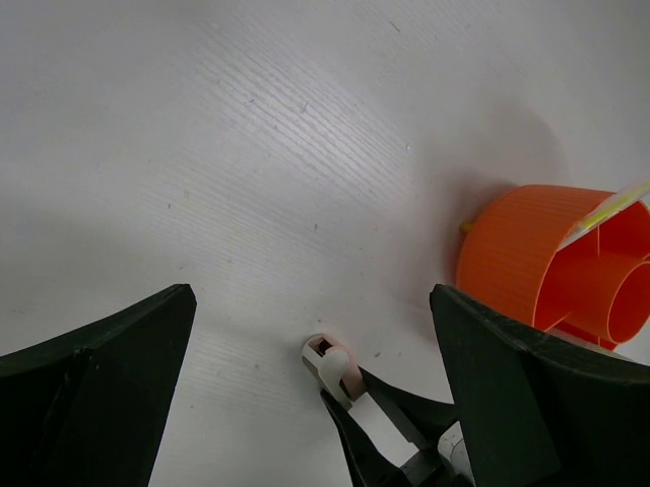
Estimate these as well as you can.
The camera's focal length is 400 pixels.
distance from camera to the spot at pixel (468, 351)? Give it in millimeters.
Somewhere near 112 millimeters.
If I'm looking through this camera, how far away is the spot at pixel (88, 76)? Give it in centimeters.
Maybe 20.0 centimeters.
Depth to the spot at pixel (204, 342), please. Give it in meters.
Looks like 0.266 meters.
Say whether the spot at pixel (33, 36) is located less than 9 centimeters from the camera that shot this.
no
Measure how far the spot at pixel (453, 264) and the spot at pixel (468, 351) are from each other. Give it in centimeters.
Around 25.2 centimeters, point to point.
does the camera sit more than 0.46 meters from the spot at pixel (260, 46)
no
